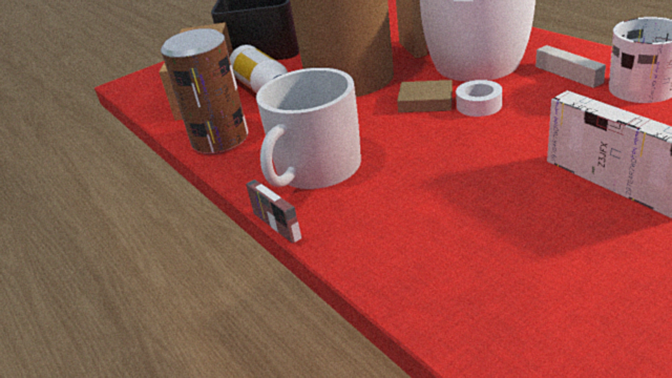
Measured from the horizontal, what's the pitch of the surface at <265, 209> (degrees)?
90
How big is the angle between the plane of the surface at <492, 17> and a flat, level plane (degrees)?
88
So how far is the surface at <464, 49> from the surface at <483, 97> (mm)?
74
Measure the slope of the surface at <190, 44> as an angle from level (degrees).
1
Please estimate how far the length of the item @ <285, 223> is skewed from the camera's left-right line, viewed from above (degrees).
51
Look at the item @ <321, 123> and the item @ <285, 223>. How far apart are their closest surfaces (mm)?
6
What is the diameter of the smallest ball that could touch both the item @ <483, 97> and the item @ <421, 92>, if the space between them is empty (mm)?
6
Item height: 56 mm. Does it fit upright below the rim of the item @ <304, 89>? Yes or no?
yes
